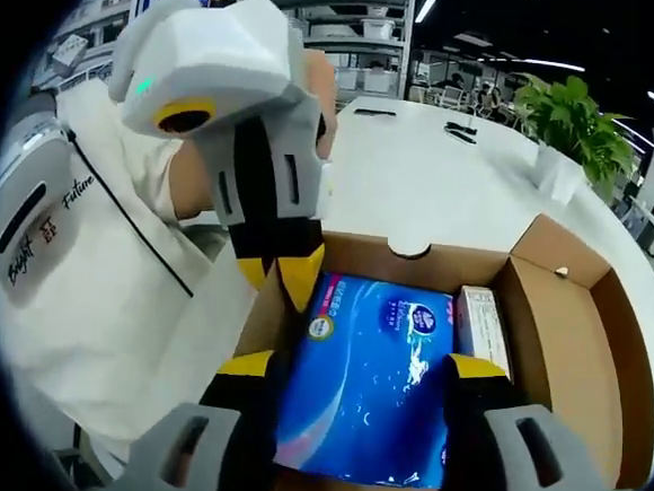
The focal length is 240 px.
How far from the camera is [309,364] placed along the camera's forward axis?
122mm

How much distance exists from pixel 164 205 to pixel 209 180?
0.214 metres

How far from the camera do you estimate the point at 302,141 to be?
0.363 feet

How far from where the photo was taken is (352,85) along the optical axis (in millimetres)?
1995

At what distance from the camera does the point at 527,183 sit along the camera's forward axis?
0.451m

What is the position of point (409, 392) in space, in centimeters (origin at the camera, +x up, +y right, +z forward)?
(-8.0, 4.3, 10.5)

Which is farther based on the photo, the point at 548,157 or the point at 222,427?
the point at 548,157

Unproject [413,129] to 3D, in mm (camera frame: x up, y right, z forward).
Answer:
(400, 284, 704)

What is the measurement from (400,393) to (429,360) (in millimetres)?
28

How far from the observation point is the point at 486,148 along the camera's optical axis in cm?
63.3

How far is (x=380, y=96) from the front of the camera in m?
1.913

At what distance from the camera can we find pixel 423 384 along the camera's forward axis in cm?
10.8

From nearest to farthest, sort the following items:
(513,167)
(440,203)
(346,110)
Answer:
1. (440,203)
2. (513,167)
3. (346,110)

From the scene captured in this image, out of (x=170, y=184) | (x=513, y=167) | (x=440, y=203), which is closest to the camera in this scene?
(x=170, y=184)

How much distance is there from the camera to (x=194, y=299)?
0.223 metres

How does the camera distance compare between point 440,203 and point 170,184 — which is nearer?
point 170,184

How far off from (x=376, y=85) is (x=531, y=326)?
2.453 metres

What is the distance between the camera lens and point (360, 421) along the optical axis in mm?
95

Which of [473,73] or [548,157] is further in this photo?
[473,73]

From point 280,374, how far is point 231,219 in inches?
3.71

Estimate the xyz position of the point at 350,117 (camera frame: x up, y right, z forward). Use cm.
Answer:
(46.5, 7.4, 77.7)

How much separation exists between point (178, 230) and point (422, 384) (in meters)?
0.372
